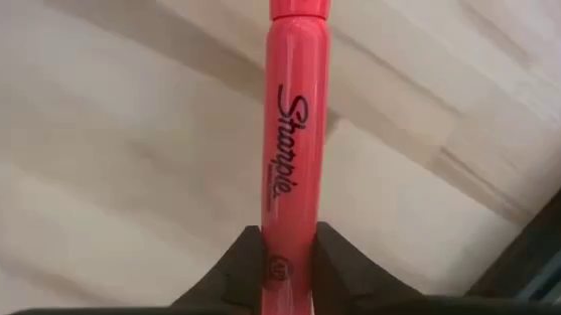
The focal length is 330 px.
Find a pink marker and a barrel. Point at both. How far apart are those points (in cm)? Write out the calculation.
Pink marker: pixel (290, 141), depth ≈ 8.7 cm
Barrel: pixel (282, 264), depth ≈ 9.5 cm
Difference in the image plane ≈ 3.5 cm
Depth difference = 9.5 − 8.7 = 0.8 cm
Straight-line distance = √(difference in the image plane² + depth difference²) = √(3.5² + 0.8²) = 3.6 cm
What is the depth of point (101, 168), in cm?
14.6
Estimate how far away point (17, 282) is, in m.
0.163
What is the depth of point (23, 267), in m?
0.160
